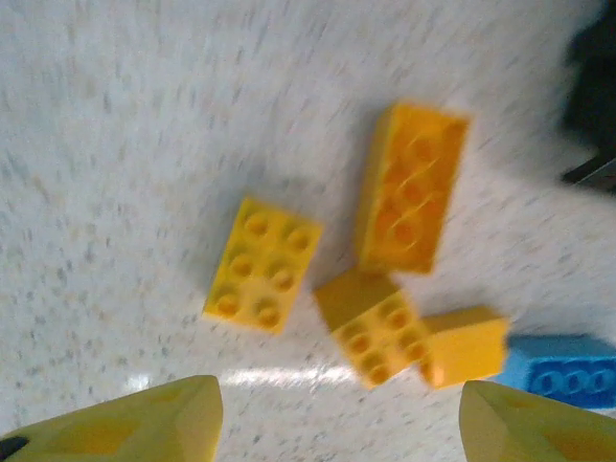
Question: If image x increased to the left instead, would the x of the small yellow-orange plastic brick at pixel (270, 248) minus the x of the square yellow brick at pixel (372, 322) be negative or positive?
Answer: positive

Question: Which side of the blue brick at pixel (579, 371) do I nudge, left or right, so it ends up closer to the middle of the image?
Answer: right

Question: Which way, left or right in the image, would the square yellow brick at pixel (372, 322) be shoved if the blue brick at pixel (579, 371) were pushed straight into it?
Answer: left

